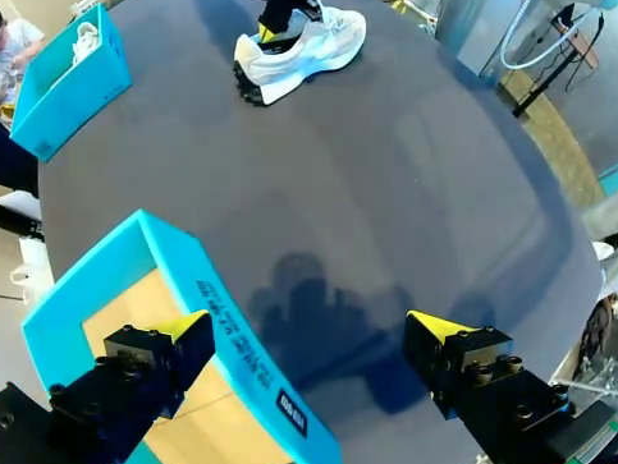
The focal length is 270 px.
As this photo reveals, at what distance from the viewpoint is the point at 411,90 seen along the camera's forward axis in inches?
16.65

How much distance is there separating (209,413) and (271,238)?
0.28 m

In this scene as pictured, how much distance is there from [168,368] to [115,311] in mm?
383

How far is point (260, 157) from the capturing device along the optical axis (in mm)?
394

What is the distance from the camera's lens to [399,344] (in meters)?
0.34

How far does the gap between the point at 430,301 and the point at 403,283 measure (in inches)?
1.97

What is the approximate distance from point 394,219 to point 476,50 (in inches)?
29.98

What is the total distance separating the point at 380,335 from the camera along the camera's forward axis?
339mm

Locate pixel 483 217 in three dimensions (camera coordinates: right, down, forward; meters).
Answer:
(0.281, -0.018, 0.372)

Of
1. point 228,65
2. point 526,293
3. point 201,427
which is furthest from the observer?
point 228,65

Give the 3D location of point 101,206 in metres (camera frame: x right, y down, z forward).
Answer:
(-0.373, -0.039, 0.381)

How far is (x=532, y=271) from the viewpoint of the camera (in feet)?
1.15

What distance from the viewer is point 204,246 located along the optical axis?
366mm

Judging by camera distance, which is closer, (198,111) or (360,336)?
(360,336)

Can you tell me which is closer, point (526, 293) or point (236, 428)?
point (236, 428)

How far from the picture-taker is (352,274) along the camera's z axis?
0.36 m

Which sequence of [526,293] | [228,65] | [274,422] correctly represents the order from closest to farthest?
1. [274,422]
2. [526,293]
3. [228,65]

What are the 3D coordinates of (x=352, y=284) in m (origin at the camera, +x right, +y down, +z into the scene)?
(0.058, 0.071, 0.355)

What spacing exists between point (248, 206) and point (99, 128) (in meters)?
0.41

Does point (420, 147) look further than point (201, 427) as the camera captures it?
Yes

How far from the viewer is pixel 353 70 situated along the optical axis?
0.43m

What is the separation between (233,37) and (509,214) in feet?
2.15

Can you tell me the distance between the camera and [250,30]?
1.529 feet
